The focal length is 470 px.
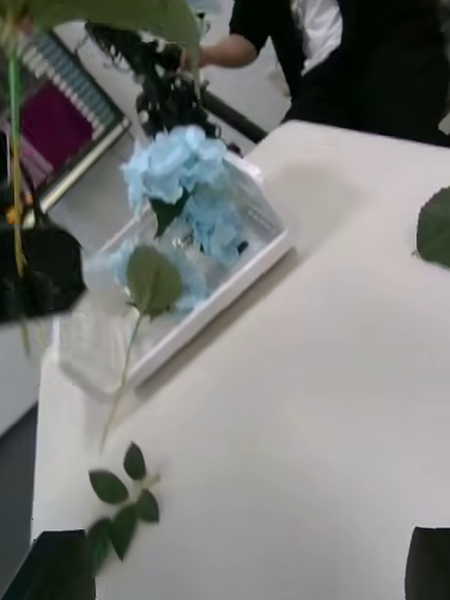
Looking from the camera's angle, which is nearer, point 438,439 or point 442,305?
point 438,439

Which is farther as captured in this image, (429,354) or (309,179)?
(309,179)

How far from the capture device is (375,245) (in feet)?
1.762

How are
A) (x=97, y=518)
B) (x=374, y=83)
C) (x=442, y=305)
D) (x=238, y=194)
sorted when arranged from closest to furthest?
(x=442, y=305), (x=97, y=518), (x=238, y=194), (x=374, y=83)

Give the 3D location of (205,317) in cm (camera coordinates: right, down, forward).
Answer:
(-2.6, 2.3, 62.0)

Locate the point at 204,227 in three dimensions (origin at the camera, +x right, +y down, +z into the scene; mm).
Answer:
(-29, -102, 668)

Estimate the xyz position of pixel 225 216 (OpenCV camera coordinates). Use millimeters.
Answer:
(1, -121, 692)

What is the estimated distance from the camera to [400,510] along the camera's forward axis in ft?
1.075

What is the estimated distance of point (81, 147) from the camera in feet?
6.647

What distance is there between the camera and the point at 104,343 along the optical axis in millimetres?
752

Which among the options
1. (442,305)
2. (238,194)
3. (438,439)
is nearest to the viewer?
(438,439)

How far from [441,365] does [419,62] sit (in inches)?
41.71

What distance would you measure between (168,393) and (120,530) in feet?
0.573

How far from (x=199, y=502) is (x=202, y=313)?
9.47 inches

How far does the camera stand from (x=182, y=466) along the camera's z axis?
506 millimetres

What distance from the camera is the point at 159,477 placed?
1.699 feet

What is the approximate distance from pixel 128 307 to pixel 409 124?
0.851 metres

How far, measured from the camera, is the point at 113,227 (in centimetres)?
227.6

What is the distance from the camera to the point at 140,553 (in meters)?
0.463

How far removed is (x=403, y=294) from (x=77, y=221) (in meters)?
1.978

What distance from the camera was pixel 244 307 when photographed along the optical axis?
62.8cm

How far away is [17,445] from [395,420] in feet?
9.037
